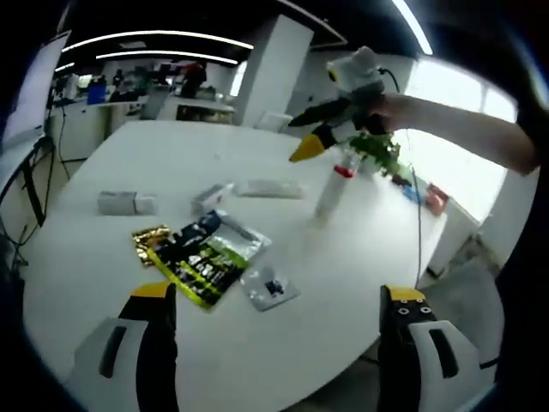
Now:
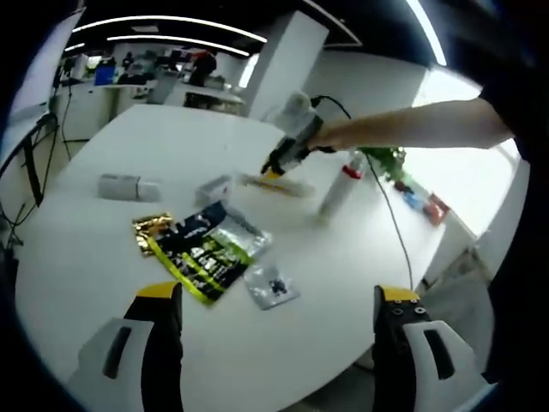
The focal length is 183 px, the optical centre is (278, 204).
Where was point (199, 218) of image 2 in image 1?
[195, 227]
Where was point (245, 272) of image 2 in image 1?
[242, 276]
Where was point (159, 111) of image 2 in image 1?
[153, 126]
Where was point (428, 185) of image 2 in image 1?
[426, 176]
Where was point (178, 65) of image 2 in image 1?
[168, 79]
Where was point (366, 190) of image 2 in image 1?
[362, 187]
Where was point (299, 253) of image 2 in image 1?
[296, 254]
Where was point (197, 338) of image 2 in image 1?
[198, 341]
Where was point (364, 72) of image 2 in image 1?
hidden
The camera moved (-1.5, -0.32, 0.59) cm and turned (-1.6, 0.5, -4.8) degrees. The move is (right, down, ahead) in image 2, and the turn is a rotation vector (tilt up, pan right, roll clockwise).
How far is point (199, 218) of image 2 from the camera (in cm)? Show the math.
Same point in image 1: (195, 227)
Lens distortion: too large to triangulate
Estimated depth: about 25.9 cm
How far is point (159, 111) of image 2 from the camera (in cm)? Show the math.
Same point in image 1: (153, 126)
Lens distortion: too large to triangulate
Estimated depth: about 65.7 cm
